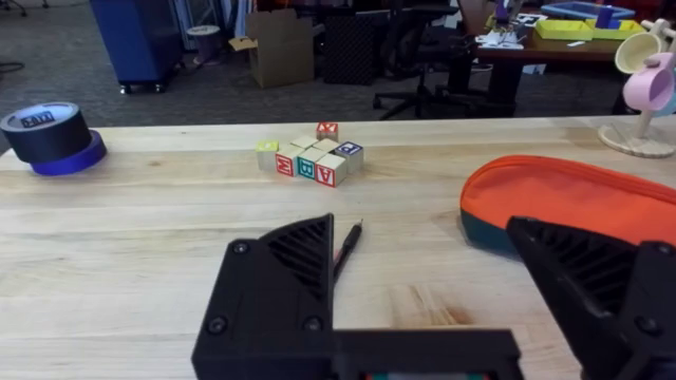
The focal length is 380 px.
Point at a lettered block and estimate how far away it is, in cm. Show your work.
Location: (332, 164)
Edges: (326, 185), (336, 155)
Size in pixels = √((336 − 326)² + (185 − 155)²) = 32 px
Real size ≈ 4.2 cm
Depth = focal length × real size / size in pixels = 380 × 4.2 / 32 = 49.9 cm
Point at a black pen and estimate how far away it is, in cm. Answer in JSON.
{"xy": [355, 232], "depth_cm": 42.1}
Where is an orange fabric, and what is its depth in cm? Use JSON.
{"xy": [576, 194], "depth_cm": 36.2}
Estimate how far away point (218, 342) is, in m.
0.102
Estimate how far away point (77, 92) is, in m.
3.250
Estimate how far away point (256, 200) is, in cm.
48.6
